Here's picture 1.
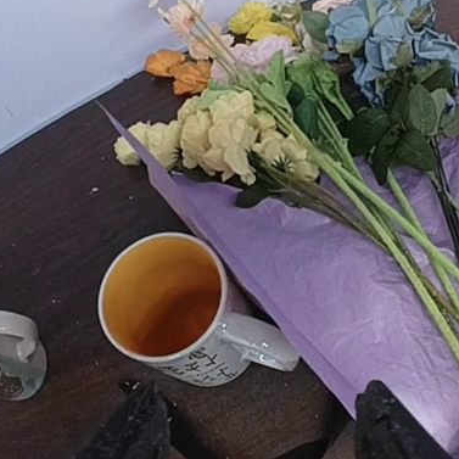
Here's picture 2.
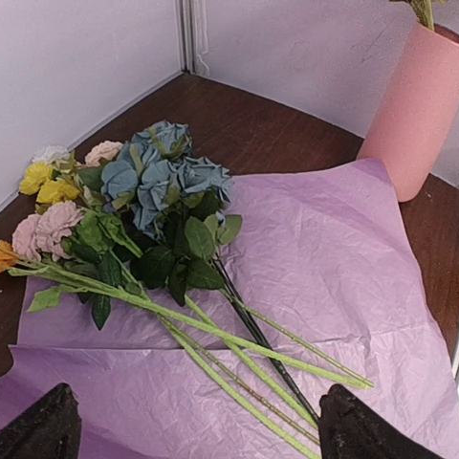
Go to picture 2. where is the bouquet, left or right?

left

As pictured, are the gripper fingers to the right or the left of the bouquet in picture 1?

left

